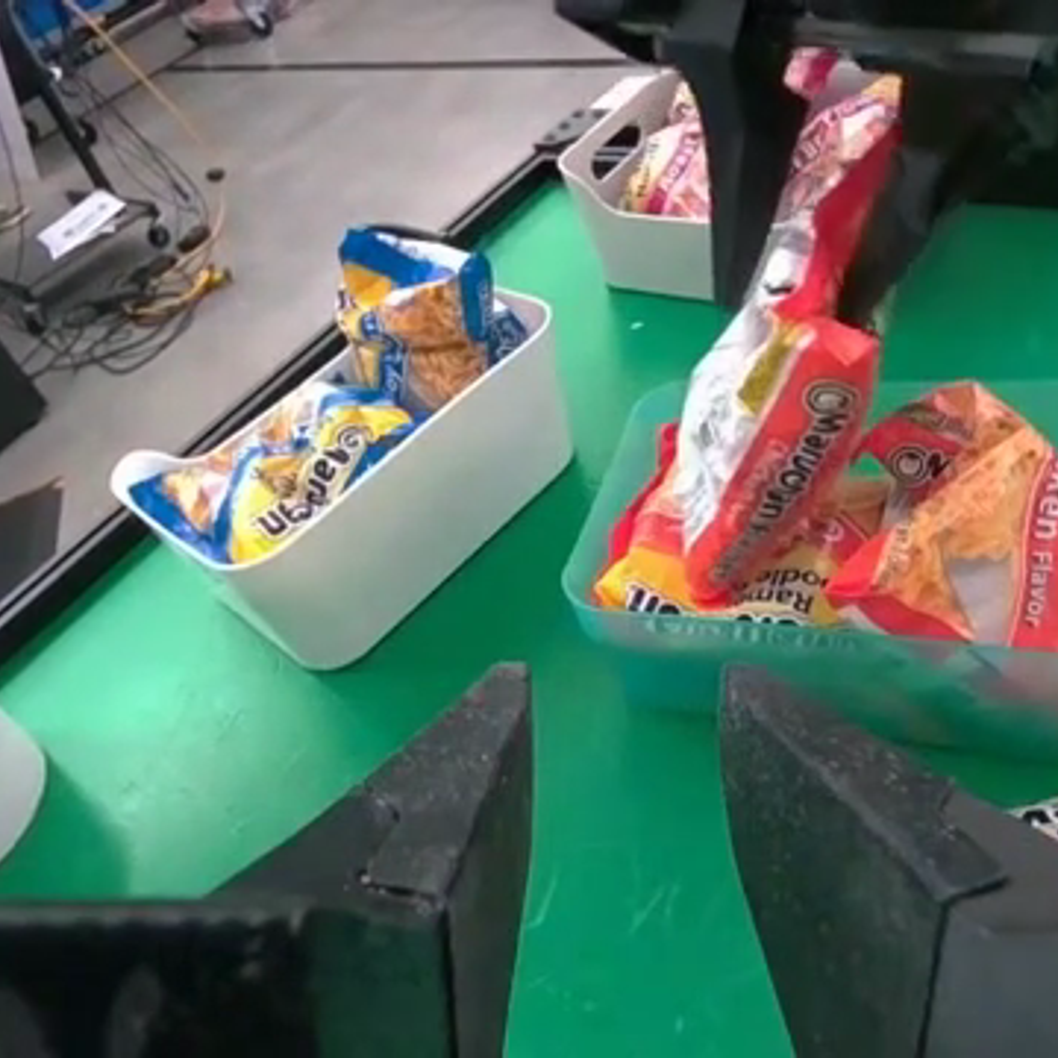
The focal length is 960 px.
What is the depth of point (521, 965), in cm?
31.6
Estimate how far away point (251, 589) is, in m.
0.388
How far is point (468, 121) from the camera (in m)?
3.293
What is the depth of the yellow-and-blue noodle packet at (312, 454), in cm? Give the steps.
Real span: about 11.7 cm
Edge pixels: (175, 535), (396, 406)
Apparent span = sqrt((396 - 175)^2 + (535 - 406)^2) = 256 px
Distance = focal length * real span / apparent span = 960 * 11.7 / 256 = 43.9 cm
